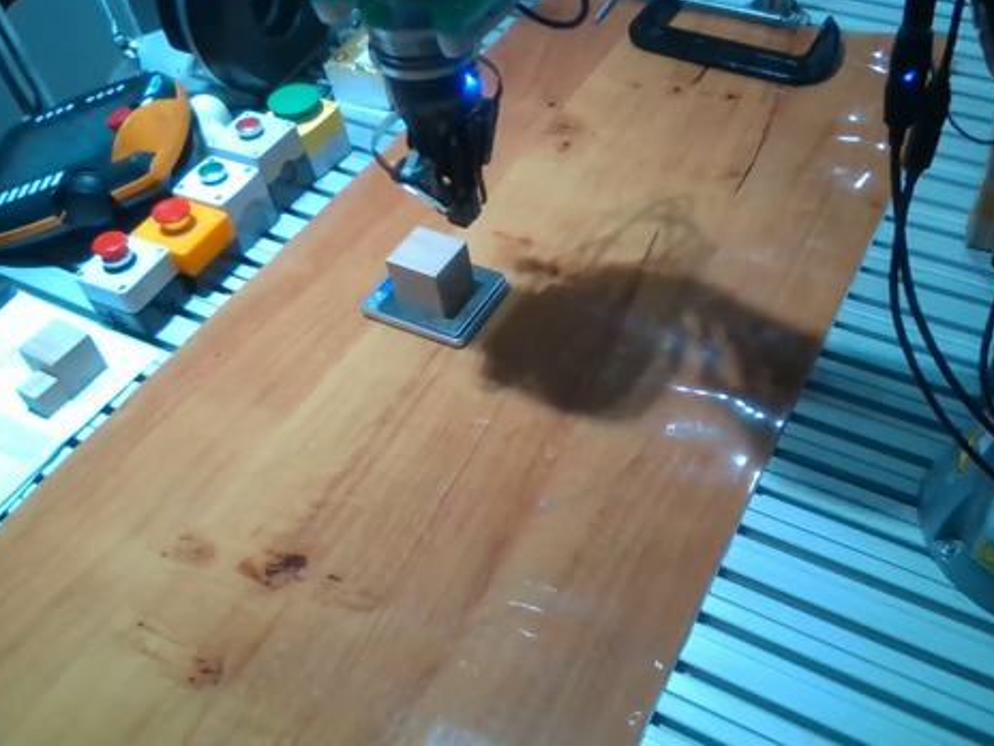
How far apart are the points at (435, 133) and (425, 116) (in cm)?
2.7
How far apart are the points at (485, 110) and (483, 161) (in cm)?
4.6
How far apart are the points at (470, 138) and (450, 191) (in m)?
0.052
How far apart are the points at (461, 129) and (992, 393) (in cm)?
48.6
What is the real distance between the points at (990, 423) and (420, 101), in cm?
50.4
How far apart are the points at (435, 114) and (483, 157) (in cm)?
10.5
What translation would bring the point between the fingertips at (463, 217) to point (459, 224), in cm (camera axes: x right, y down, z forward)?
-0.1, 0.8, -1.6
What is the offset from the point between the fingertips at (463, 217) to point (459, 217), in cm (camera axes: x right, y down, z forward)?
-0.1, 0.3, -2.0
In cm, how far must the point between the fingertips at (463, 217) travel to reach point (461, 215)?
2.1
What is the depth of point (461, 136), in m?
0.856
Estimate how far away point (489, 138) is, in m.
0.894
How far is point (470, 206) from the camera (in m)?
0.920
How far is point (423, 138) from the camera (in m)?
0.815
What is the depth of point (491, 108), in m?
0.882
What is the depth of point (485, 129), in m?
0.889
